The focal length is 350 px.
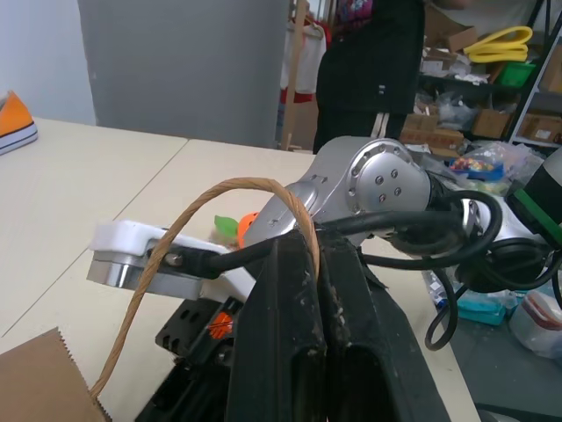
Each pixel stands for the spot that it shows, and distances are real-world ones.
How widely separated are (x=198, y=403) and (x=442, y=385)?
216mm

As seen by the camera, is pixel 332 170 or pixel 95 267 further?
pixel 332 170

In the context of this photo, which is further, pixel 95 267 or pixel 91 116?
pixel 91 116

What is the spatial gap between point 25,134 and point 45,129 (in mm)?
82

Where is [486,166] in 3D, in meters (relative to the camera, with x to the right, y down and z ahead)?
(1.068, -0.241, 1.781)

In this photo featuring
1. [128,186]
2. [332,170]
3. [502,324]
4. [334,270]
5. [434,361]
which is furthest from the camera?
[502,324]

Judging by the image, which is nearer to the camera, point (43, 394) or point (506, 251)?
point (43, 394)

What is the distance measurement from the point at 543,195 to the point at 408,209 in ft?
0.337

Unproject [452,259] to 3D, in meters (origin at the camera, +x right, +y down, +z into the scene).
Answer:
(0.095, 0.026, 0.190)

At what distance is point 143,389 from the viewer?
0.810ft

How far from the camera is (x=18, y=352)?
0.122m

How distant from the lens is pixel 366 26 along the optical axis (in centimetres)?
89.8

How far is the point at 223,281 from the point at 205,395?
0.049m

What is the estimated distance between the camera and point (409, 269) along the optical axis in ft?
0.651

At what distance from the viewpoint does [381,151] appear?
0.197 metres

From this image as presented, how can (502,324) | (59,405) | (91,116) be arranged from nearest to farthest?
(59,405)
(91,116)
(502,324)

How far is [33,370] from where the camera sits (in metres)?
0.119

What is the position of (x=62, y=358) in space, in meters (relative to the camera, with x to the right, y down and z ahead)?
(-0.077, 0.051, 0.121)

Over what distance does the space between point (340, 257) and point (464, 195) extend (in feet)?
0.596

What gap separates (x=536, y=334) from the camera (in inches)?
41.13

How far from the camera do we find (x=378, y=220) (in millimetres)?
118

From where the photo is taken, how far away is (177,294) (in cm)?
12.8

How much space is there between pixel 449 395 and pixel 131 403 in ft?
0.781
